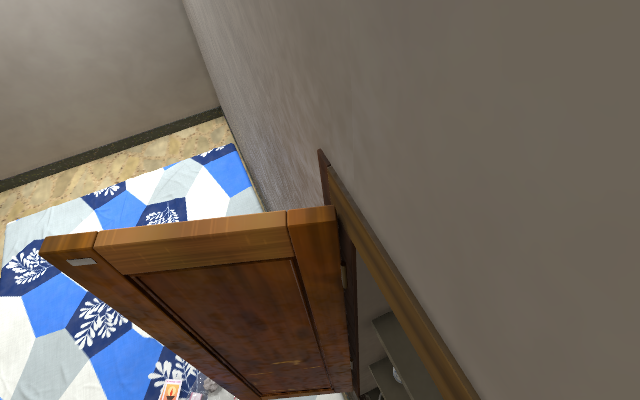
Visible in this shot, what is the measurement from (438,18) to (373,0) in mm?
56

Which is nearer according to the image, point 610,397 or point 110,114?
point 610,397

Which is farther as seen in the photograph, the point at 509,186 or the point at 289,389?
the point at 289,389

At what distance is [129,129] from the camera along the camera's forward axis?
2948mm

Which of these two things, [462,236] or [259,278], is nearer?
[462,236]

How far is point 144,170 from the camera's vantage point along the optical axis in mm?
2889

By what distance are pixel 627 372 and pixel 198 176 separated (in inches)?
79.69

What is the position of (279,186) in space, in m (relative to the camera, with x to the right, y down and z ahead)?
(-0.111, -0.037, 1.044)

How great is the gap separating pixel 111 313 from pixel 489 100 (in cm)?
178.4

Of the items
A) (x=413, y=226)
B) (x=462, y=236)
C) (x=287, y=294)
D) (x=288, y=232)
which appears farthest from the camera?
(x=287, y=294)

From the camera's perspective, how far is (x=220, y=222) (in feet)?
1.46

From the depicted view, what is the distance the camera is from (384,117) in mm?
237

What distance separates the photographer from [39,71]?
7.917 ft

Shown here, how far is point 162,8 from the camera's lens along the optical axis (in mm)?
2439

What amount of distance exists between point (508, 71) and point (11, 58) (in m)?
3.02

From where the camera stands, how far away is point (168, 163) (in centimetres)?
291.1

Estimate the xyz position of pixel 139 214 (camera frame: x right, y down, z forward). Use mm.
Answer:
(-894, 72, 1883)

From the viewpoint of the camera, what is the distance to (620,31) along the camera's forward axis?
0.302 feet

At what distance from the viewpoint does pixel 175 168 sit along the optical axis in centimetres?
205.6

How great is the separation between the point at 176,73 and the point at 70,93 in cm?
70.5

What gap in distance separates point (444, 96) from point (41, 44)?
9.549 feet

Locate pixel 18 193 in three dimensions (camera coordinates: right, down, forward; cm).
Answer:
(-226.9, -4.9, 286.1)

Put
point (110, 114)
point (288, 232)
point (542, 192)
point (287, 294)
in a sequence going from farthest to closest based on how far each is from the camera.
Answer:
point (110, 114)
point (287, 294)
point (288, 232)
point (542, 192)
